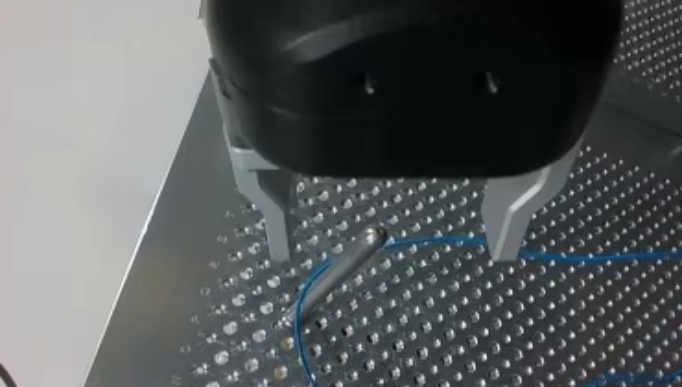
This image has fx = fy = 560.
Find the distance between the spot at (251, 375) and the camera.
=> 36 cm
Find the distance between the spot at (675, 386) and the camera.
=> 47 cm
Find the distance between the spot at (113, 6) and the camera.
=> 46 cm
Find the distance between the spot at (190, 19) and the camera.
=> 48 cm
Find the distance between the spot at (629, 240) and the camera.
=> 53 cm
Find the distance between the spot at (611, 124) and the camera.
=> 59 cm
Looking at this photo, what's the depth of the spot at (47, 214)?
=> 37 cm
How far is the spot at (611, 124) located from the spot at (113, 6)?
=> 49 cm
